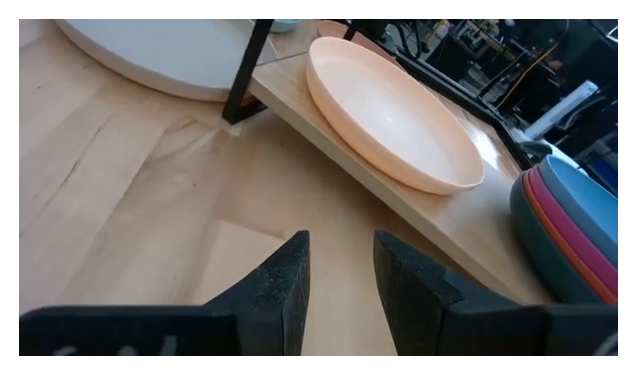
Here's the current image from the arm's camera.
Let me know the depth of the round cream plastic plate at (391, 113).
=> 28.4cm, roughly.
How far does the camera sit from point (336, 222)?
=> Estimated at 22.2cm.
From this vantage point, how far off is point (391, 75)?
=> 32.5cm or so.
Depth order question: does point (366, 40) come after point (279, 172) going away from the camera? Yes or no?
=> yes
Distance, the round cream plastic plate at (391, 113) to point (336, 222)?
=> Roughly 12.6cm.
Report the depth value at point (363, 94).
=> Its depth is about 27.7cm.
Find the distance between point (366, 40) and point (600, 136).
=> It comes to 429.3cm.
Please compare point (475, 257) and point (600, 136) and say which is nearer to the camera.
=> The nearer one is point (475, 257).
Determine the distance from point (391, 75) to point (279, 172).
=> I'd say 18.3cm.
